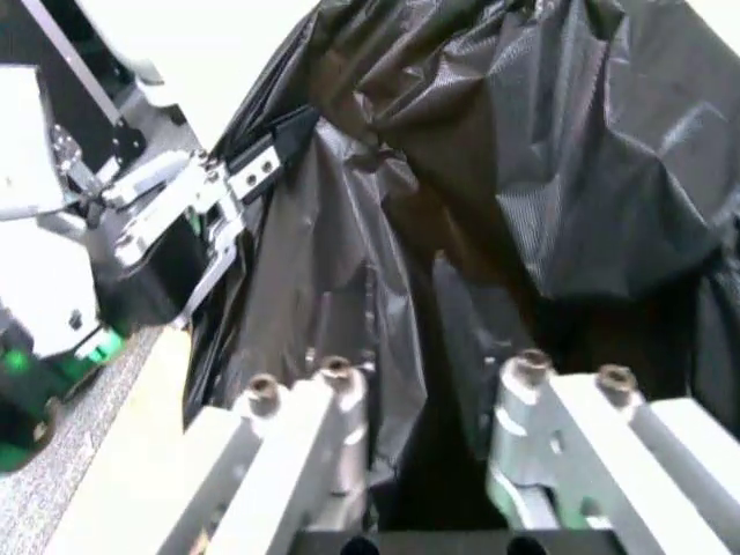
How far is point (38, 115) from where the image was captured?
5.63 inches

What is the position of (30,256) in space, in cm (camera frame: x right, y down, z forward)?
(-13.1, -0.7, 14.5)

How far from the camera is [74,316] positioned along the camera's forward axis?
15.2 cm

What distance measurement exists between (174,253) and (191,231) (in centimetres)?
1.2

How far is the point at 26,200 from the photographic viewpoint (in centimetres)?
14.3

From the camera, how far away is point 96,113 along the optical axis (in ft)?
3.414

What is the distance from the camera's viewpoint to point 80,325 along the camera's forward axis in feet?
0.504

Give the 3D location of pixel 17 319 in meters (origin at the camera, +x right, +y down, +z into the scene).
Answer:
(-0.136, 0.012, 0.145)

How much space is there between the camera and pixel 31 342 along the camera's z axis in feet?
0.483

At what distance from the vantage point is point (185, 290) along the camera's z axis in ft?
0.572

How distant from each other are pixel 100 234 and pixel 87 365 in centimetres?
4.4

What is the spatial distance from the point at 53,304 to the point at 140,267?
3.3cm

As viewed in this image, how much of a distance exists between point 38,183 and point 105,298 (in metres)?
0.041

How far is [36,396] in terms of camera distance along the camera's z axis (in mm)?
154

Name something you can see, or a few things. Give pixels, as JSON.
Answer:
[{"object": "bag", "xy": [544, 149]}]
